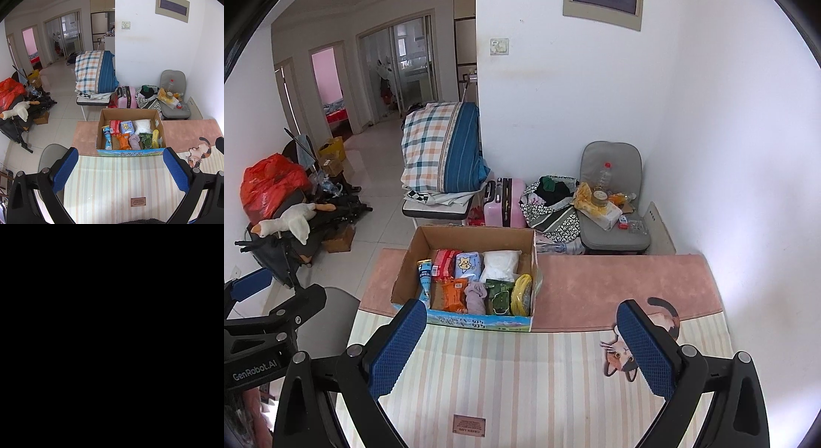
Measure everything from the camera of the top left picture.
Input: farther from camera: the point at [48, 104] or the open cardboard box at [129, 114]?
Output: The point at [48, 104].
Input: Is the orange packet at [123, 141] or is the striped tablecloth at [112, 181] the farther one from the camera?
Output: The orange packet.
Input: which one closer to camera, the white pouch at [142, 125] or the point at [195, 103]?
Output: The white pouch at [142, 125].
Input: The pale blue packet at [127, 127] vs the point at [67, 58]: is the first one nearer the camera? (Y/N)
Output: Y.
